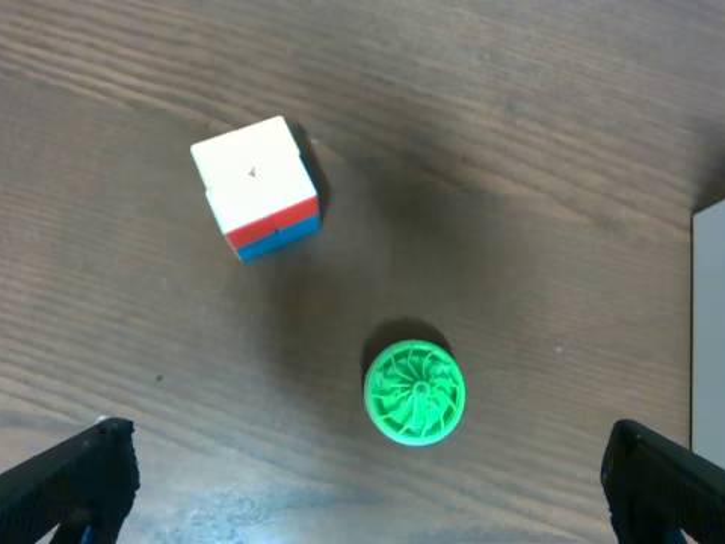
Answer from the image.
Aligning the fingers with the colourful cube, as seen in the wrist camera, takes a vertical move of 0.004 m up.
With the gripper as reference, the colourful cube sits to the left.
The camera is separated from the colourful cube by 0.237 m.
